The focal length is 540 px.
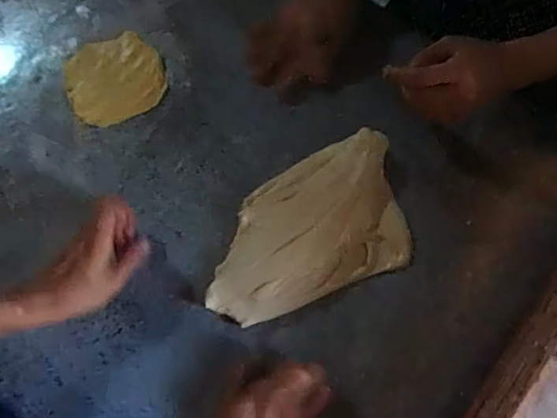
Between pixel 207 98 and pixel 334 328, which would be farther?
pixel 207 98

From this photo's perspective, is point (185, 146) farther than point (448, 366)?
Yes

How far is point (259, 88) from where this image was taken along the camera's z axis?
66.9cm

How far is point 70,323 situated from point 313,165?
0.31 metres

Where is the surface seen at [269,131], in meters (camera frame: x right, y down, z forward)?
(-0.010, -0.093, 0.648)

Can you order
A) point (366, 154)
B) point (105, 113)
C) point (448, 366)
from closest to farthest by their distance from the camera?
point (448, 366) < point (366, 154) < point (105, 113)

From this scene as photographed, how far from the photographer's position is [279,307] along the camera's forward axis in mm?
557

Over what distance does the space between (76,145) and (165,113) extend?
11.3 cm

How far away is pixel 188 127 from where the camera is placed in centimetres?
66.4

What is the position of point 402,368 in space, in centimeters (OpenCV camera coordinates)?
(12.6, 16.2, 54.3)

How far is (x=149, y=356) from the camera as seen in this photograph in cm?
56.5

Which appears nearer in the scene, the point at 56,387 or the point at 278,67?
the point at 56,387

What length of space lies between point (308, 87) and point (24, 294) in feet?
1.26

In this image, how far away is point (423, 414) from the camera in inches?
20.87

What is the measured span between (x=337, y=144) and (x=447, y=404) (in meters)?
0.30

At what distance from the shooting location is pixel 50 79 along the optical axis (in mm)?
680

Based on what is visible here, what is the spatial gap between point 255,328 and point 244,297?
36 mm

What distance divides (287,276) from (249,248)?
53mm

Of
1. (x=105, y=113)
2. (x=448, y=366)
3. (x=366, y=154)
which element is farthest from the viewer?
(x=105, y=113)

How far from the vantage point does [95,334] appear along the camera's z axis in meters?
0.57

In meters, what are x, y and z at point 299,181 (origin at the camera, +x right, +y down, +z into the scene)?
(0.024, -0.030, 0.595)

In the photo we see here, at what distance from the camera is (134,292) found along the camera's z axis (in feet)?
1.90

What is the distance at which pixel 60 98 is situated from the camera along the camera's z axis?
666mm
